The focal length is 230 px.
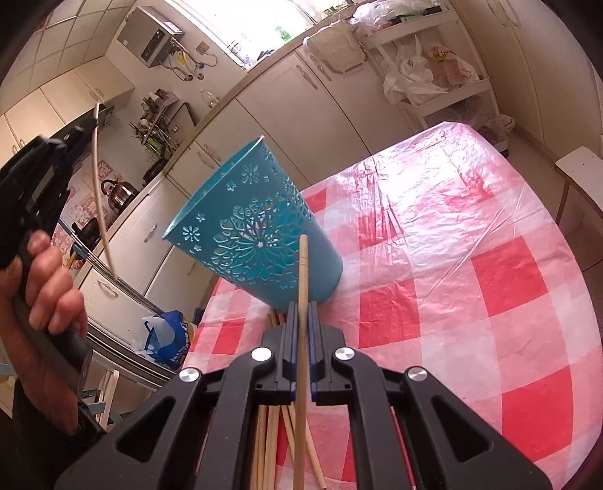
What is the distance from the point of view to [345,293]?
23.2cm

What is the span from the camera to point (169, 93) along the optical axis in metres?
1.304

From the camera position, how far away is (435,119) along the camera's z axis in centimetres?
65.4

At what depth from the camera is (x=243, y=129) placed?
1.047 m

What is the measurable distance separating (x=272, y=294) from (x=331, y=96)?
3.210 feet

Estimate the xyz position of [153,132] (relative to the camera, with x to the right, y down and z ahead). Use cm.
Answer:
(-126.4, -100.9, 145.8)

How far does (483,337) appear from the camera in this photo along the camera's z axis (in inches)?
4.57

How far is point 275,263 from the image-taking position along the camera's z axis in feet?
0.654

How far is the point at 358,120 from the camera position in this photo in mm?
921

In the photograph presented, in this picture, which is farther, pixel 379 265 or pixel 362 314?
pixel 379 265

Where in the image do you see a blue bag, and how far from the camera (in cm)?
(169, 335), 68.5 cm

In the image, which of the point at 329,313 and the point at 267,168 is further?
the point at 329,313

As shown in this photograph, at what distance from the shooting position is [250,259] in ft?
0.620

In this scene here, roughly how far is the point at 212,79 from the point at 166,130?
57.1 centimetres

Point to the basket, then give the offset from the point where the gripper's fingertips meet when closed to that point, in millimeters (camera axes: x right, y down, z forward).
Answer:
(256, 233), offset (-37, -51, 50)

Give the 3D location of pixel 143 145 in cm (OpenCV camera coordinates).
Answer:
(-143.6, -95.9, 154.7)

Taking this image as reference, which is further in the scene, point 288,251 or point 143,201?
point 143,201

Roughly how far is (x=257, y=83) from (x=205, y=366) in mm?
1101

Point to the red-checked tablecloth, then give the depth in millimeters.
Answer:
[471, 286], 146 millimeters

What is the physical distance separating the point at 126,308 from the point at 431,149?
134.7 cm
